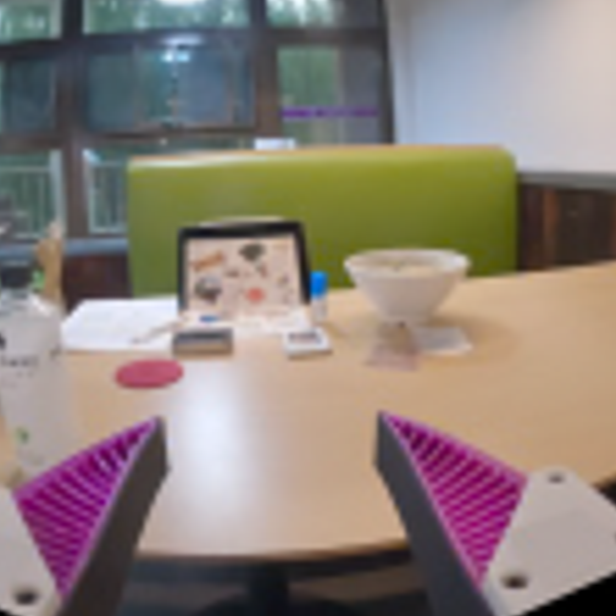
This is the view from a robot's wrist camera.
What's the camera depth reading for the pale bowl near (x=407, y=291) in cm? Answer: 73.3cm
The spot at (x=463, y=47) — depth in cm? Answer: 215.5cm
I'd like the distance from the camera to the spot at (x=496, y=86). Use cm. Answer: 193.5cm
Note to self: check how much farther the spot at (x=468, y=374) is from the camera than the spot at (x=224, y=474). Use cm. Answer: 17.4cm
